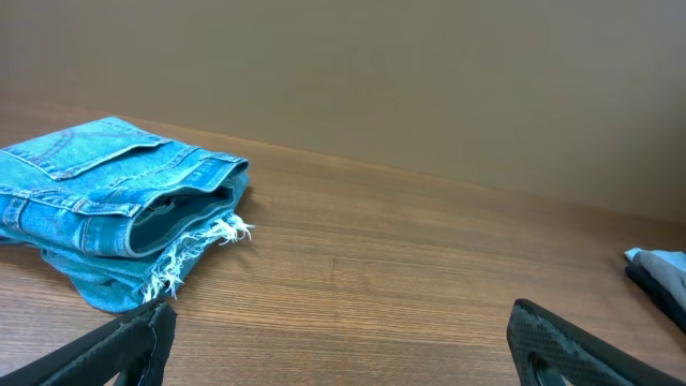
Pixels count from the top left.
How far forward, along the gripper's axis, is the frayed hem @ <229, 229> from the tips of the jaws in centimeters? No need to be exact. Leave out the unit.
21

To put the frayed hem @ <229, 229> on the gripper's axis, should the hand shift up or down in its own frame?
down

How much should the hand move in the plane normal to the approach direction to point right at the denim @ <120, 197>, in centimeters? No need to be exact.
17 left, 5 down

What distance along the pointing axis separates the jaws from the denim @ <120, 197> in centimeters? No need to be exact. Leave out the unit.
16

